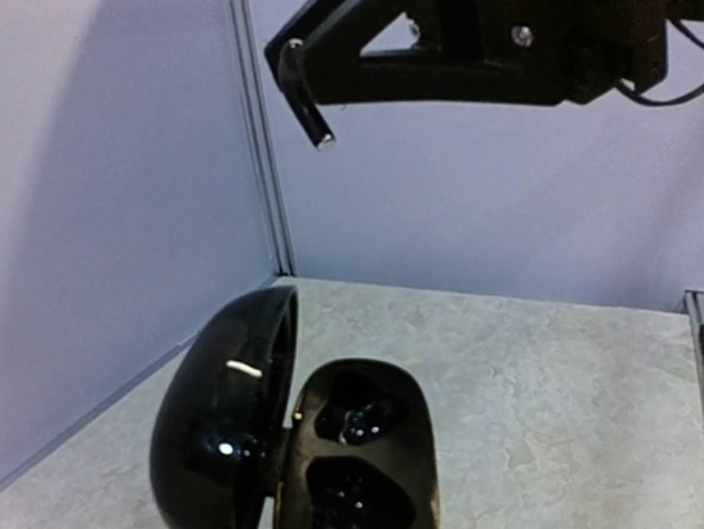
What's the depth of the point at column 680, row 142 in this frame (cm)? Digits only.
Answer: 62.8
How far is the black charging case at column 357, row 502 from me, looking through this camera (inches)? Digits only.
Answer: 2.7
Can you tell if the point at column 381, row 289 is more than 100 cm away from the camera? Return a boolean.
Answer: False
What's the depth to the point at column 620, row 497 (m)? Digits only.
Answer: 0.393
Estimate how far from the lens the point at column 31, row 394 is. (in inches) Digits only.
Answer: 22.3
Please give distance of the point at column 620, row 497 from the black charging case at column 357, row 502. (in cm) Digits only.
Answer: 43.8
